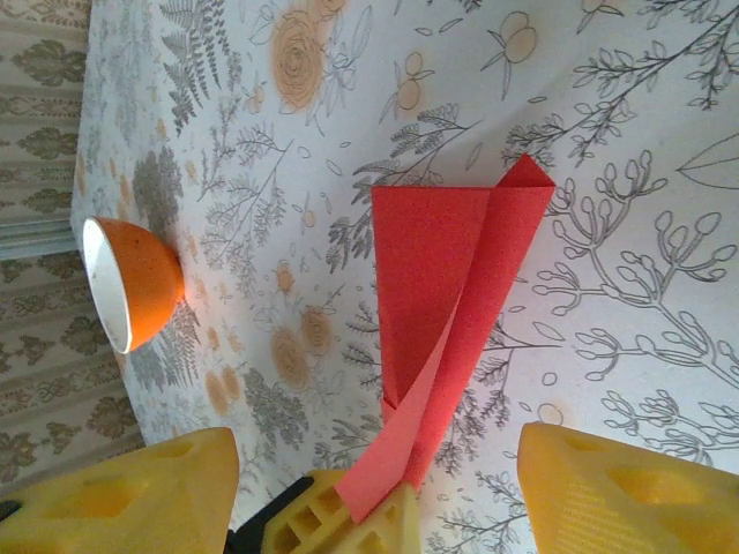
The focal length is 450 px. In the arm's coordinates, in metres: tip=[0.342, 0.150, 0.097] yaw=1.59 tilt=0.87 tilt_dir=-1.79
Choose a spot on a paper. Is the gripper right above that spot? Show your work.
Paper: at (476, 241)
Where the gripper would land: (570, 339)
Offset right in the image ≈ -0.025 m
Offset up in the image ≈ 0.031 m
Image right, in the arm's axes = (cos(yaw), sin(yaw)) = (cos(1.59), sin(1.59)) = (-0.019, 1.000)
Image up, in the arm's axes = (-sin(yaw), cos(yaw)) = (-1.000, -0.019)
Move = offset right × image right + offset up × image up = -0.025 × (-0.019, 1.000) + 0.031 × (-1.000, -0.019) = (-0.031, -0.026) m
Goal = tip + move = (0.342, 0.150) + (-0.031, -0.026) = (0.311, 0.124) m
Length of the move = √((-0.031)² + (-0.026)²) = 0.040 m
Lined up (within 0.02 m)? 0.040 ≥ 0.02, so no
